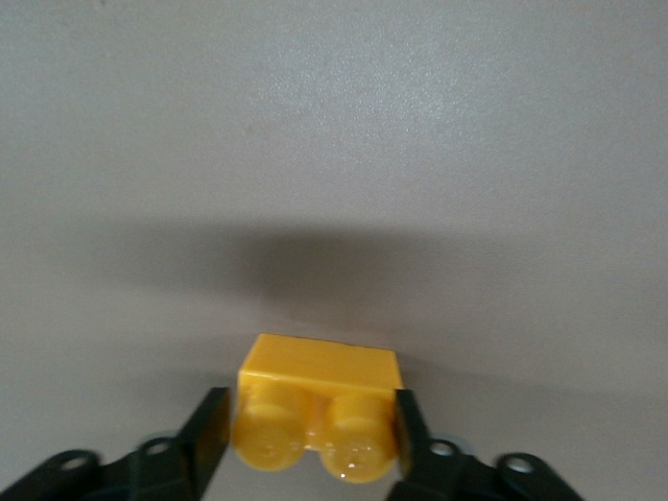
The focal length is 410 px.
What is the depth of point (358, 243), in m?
0.174
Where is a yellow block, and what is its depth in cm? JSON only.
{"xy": [311, 394], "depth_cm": 14.7}
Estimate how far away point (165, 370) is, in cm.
18.8
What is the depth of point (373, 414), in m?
0.139
